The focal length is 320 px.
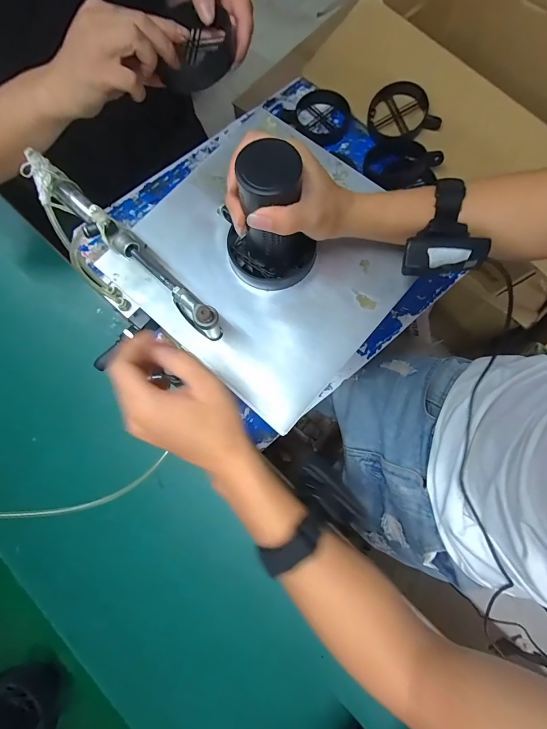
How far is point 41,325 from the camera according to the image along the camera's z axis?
1.725ft

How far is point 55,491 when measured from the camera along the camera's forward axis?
0.467 meters

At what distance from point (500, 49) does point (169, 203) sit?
3.345ft

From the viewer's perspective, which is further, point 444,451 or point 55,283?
point 55,283

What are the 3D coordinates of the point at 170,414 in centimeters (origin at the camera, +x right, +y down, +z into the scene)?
(-7.5, 3.7, 23.3)

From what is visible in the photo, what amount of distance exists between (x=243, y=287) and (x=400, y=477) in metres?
0.338

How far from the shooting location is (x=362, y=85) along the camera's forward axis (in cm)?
63.0

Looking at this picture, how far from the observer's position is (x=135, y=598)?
47.1 cm

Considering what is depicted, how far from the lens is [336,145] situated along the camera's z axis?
0.593 m

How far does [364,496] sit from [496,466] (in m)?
0.223

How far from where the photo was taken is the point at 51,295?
53.6 cm

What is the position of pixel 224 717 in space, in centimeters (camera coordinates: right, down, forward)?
(-6.4, 46.7, 42.3)

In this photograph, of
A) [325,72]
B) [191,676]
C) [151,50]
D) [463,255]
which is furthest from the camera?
[325,72]

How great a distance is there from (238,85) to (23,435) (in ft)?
5.639

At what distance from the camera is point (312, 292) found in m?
0.361

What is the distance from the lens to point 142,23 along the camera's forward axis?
0.329 metres

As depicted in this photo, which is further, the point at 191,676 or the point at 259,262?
the point at 191,676

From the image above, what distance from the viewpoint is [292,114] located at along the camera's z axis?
1.949 ft

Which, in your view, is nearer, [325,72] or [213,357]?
[213,357]

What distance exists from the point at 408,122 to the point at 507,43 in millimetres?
544

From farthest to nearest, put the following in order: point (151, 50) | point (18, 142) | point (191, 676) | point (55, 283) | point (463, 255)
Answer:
1. point (55, 283)
2. point (191, 676)
3. point (18, 142)
4. point (151, 50)
5. point (463, 255)

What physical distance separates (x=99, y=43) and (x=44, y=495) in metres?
0.557

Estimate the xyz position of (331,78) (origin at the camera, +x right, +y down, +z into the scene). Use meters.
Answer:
(0.116, -0.576, 0.642)
